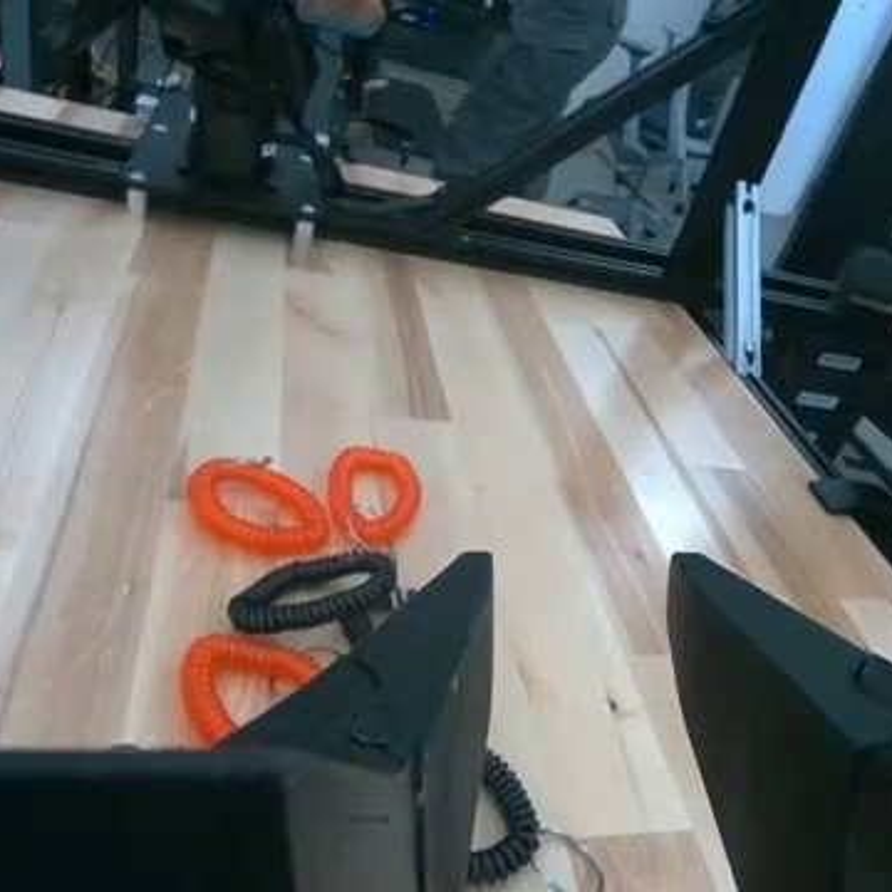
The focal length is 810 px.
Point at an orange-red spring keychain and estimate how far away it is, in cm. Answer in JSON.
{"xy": [268, 541], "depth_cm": 31.8}
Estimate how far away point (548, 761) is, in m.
0.279
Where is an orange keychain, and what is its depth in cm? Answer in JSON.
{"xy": [219, 655], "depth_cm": 26.8}
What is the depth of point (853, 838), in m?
0.061
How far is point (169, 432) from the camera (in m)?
0.364
